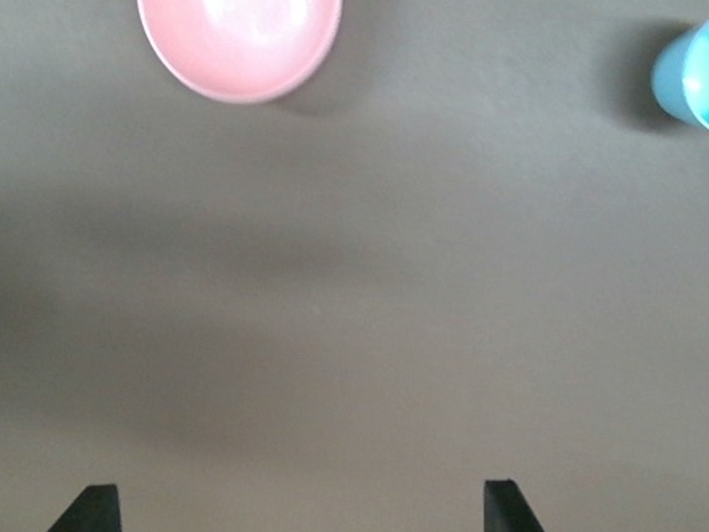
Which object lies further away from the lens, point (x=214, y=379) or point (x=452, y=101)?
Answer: It's point (x=214, y=379).
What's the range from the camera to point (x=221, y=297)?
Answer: Approximately 50.4 cm.
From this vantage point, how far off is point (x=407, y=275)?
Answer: 48.4 cm.
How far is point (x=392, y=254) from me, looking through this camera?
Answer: I'd say 48.1 cm.
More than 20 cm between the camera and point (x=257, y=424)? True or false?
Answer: True
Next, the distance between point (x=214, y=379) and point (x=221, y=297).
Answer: Approximately 7.3 cm.
